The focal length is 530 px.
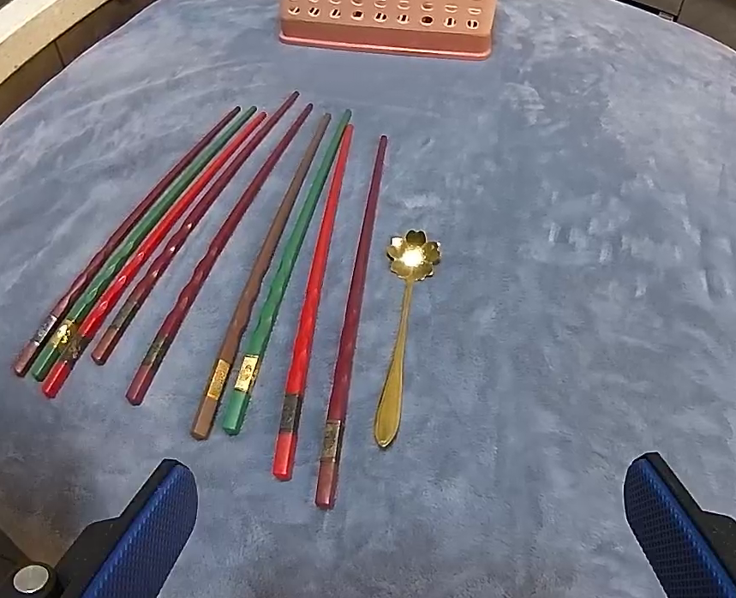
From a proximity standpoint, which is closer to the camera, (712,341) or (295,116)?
(712,341)

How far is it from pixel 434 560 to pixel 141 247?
238mm

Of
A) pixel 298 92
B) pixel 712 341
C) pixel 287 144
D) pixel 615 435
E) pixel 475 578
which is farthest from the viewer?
pixel 298 92

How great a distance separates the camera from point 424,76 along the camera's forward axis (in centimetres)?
39.9

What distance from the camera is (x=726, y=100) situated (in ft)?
1.32

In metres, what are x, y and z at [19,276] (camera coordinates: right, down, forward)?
(-0.230, -0.017, 0.294)

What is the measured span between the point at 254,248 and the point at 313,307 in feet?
0.19

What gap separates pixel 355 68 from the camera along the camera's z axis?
1.333ft

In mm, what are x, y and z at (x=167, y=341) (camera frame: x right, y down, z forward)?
(-105, 21, 264)

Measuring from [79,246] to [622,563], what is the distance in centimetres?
35.4

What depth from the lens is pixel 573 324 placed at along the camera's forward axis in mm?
268

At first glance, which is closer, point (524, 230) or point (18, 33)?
point (524, 230)

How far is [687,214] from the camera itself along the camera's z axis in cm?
31.6

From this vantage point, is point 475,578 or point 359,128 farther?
point 359,128

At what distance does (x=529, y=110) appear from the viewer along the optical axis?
0.37 m

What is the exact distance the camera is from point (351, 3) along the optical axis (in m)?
0.39

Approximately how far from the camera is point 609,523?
209 millimetres

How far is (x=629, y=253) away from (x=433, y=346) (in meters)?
0.14

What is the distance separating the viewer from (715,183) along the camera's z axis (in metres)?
0.34

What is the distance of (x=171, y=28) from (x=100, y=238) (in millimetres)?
285

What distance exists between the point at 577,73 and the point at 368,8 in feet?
0.61

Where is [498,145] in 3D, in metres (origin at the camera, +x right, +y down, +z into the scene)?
(0.089, -0.107, 0.350)

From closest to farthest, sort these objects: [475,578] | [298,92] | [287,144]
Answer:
[475,578] → [287,144] → [298,92]
